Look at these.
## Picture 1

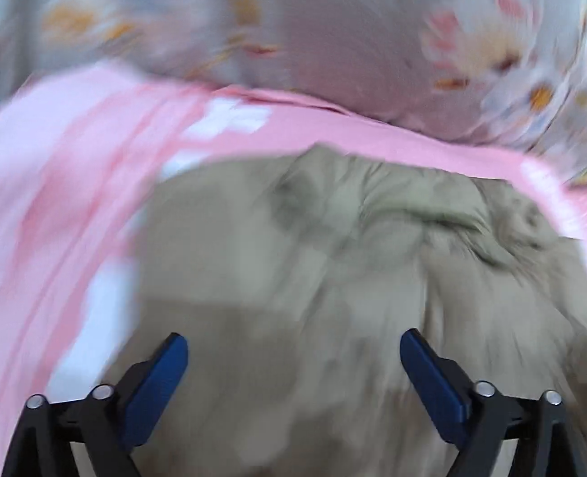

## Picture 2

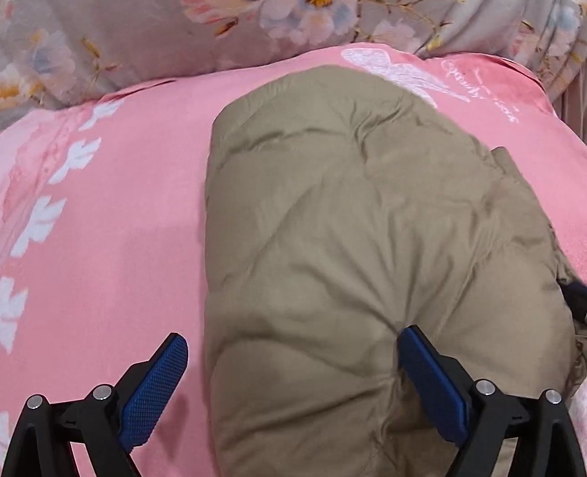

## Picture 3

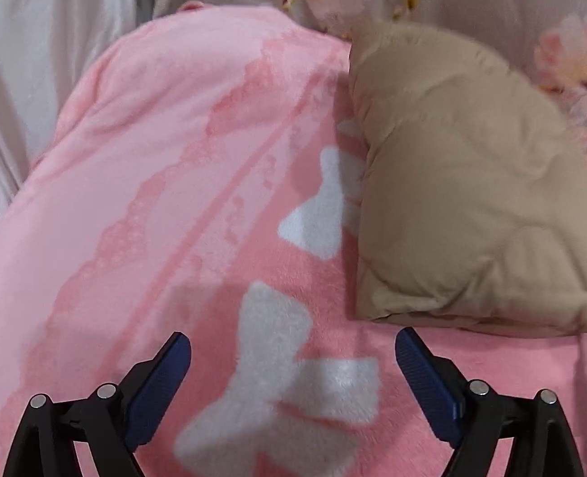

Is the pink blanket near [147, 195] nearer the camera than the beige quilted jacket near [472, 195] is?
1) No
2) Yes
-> 1
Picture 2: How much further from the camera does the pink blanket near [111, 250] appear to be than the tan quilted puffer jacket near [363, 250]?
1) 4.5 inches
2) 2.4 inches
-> 1
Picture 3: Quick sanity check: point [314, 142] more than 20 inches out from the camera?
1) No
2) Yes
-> 1
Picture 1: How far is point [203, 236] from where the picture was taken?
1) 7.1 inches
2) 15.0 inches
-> 1
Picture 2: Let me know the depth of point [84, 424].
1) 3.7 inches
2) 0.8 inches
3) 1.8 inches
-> 3
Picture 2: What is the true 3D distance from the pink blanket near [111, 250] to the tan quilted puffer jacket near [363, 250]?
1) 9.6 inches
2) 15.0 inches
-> 1
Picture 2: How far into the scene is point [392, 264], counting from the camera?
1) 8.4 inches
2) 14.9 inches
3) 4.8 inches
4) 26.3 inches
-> 3
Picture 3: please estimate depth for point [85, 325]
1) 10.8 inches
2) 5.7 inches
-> 2
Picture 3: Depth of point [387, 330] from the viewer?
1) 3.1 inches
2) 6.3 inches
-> 2
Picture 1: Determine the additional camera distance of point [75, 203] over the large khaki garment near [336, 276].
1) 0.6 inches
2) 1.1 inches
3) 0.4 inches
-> 2
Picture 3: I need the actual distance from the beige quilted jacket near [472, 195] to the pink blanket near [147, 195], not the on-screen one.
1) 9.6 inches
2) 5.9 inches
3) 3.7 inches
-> 1
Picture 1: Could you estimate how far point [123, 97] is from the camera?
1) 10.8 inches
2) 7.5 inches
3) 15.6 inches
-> 1
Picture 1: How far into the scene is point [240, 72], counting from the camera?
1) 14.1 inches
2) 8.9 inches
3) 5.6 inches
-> 1
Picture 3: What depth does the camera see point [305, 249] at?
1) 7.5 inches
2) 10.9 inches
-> 1
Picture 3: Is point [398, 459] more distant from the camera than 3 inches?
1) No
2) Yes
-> 2
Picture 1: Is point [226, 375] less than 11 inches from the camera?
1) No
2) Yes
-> 2
